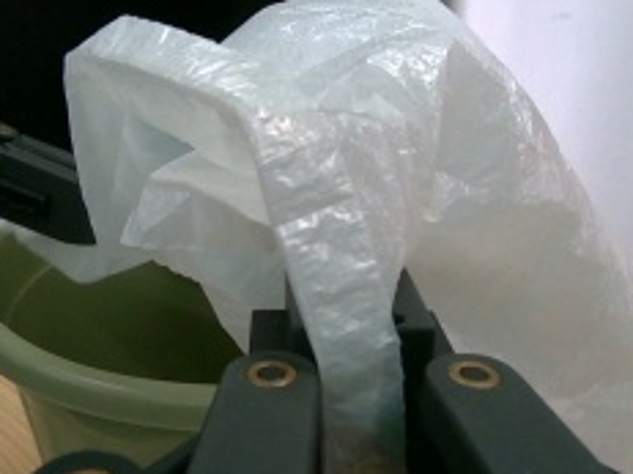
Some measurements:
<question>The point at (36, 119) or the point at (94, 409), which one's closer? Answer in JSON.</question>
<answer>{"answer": "point at (94, 409)"}</answer>
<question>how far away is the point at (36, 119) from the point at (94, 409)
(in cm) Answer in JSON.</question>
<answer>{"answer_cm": 122.6}</answer>
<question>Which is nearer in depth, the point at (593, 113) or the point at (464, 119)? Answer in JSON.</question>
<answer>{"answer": "point at (464, 119)"}</answer>
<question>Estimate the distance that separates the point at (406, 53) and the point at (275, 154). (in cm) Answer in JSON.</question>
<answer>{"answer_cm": 4.1}</answer>
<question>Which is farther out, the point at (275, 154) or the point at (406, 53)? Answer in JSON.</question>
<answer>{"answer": "point at (406, 53)"}</answer>
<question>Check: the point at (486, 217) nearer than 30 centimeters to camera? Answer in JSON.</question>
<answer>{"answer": true}</answer>
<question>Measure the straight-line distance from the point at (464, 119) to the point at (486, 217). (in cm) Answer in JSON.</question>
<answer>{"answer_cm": 2.0}</answer>
